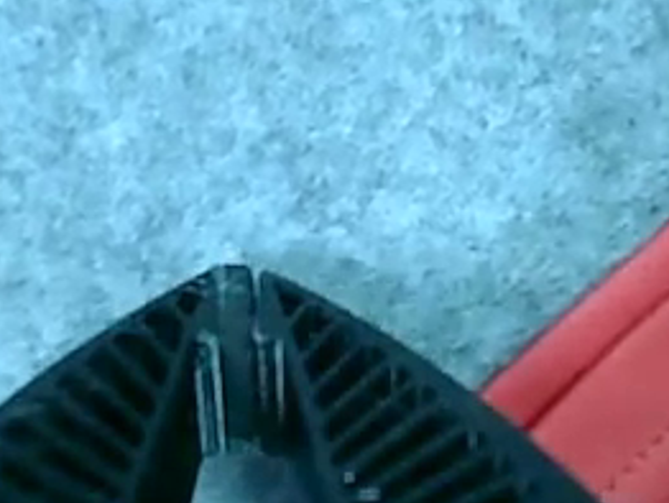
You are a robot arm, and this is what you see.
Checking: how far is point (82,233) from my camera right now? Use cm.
12.8 centimetres
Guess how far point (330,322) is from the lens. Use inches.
4.6 inches
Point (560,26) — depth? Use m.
0.128 metres
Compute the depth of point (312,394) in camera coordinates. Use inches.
4.2 inches
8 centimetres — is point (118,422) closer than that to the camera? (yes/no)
no
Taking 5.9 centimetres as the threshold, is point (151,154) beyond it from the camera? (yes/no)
yes
